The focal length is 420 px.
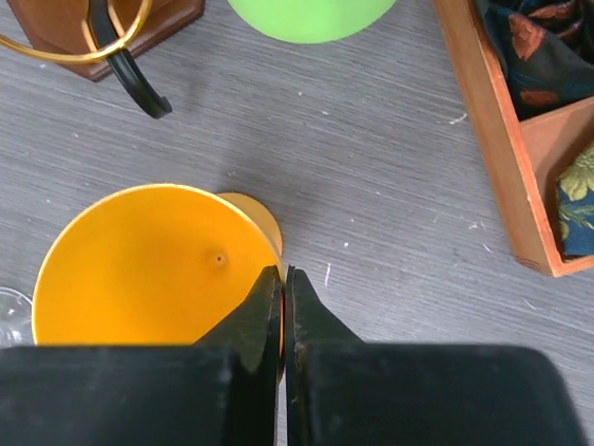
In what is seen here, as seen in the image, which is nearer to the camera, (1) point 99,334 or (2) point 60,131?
(1) point 99,334

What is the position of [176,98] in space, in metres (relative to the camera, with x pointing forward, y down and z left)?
(0.288, -0.086, 0.084)

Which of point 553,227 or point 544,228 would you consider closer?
point 544,228

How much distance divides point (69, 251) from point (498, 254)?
0.26 meters

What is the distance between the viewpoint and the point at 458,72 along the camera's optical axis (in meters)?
0.27

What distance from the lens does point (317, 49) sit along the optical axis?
0.28 meters

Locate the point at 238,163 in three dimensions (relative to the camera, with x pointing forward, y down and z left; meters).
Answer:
(0.289, -0.042, 0.041)

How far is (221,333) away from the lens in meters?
0.09

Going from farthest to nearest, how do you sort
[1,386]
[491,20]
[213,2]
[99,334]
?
[213,2] > [491,20] > [99,334] > [1,386]

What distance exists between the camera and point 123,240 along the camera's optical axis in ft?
0.49

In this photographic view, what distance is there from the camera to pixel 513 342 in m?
0.29

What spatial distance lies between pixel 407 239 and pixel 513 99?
10.6cm

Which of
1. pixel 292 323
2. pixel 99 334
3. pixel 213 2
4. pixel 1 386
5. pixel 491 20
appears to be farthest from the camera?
pixel 213 2

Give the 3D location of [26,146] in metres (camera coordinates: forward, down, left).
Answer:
(0.298, -0.056, 0.198)

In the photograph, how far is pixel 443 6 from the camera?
0.844ft

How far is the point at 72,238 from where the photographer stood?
0.13m

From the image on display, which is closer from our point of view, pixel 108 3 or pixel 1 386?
pixel 1 386

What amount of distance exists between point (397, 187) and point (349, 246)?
0.05 m

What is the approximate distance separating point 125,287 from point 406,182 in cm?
19.5

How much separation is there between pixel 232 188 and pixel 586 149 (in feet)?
0.73

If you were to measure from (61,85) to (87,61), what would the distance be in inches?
4.48

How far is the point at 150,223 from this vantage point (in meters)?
0.15

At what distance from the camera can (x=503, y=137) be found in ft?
0.78
